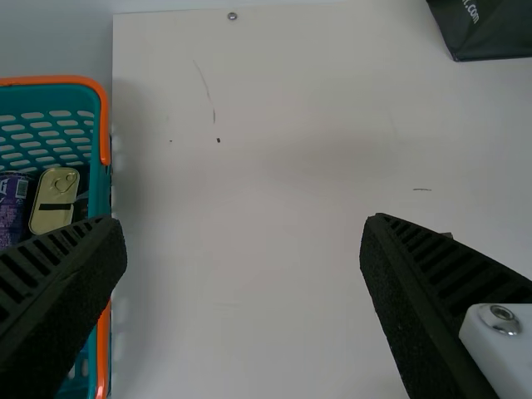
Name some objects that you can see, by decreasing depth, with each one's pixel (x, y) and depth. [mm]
1. black bag: [471, 30], 447 mm
2. purple can: [14, 185], 447 mm
3. teal plastic basket: [44, 125], 422 mm

